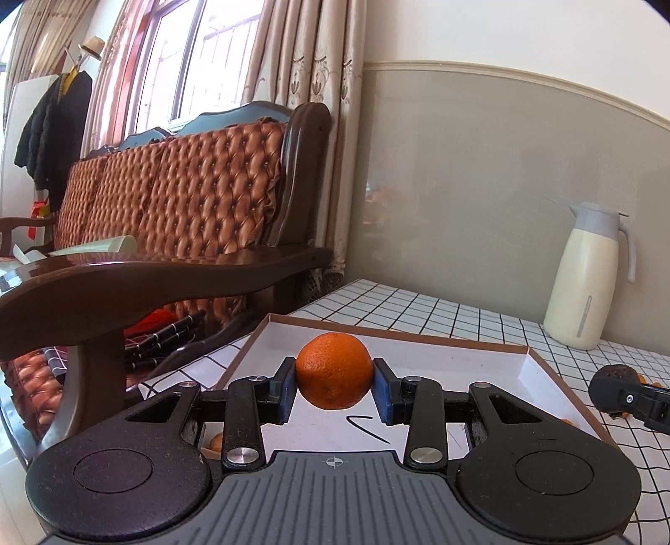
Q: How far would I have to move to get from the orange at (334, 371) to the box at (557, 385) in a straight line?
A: Straight line: 27.9 centimeters.
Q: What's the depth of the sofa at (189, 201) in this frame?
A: That's 69.3 centimeters.
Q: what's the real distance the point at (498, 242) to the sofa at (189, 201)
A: It comes to 72.7 centimeters.
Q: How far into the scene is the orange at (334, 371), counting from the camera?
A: Roughly 12.8 centimeters from the viewpoint.
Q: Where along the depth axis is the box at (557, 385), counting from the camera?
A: Estimated at 26.0 centimeters.
